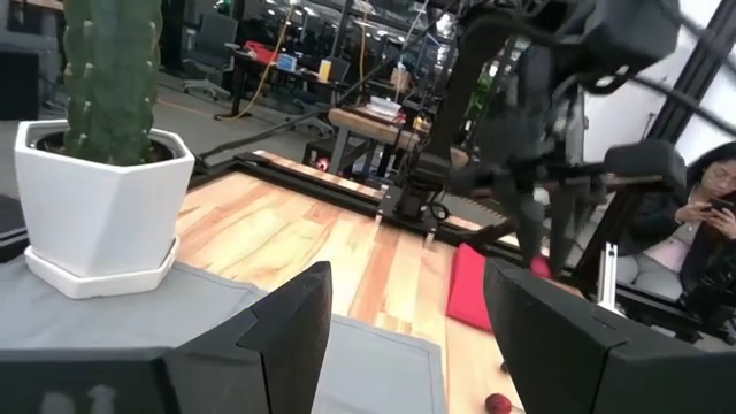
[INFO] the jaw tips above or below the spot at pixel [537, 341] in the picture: Above.
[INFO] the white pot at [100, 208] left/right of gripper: Left.
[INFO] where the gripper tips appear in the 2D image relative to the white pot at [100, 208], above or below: Below.
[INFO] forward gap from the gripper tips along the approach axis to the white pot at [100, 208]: 8 inches.
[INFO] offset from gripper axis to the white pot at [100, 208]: Left 9 inches; down 2 inches.
